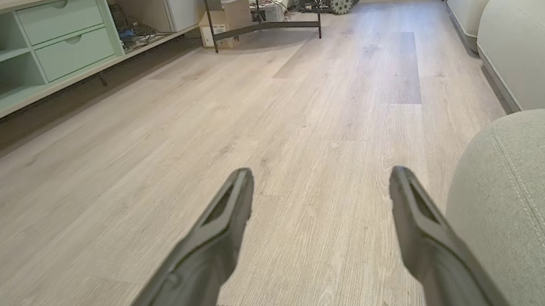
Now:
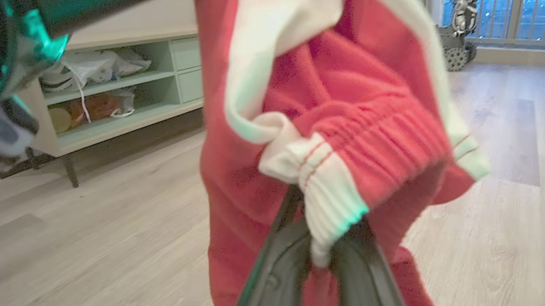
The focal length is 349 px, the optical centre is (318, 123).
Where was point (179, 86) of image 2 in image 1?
[38, 63]
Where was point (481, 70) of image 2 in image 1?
[367, 10]
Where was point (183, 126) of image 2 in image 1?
[58, 109]
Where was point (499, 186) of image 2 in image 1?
[387, 109]
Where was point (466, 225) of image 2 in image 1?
[361, 145]
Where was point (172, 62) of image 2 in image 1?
[23, 36]
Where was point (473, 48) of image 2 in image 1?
out of view
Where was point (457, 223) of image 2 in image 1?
[354, 146]
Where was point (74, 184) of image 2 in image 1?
out of view
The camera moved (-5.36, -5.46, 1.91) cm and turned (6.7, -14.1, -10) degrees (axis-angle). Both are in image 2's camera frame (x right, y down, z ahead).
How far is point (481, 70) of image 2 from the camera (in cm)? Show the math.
In image 1: (367, 10)
Lens distortion: small
Corrected for the turn = (367, 10) rotated by (-6.7, 14.1, 10) degrees = (473, 65)
Shift in x = 473 - 481 = -8 px, too small to triangulate
Depth ≈ 313.8 cm
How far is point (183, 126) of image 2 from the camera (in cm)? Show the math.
In image 1: (58, 109)
Lens distortion: small
Corrected for the turn = (58, 109) rotated by (-6.7, 14.1, 10) degrees = (175, 117)
Shift in y = 117 - 126 = -9 px, too small to triangulate
Depth ≈ 193.9 cm
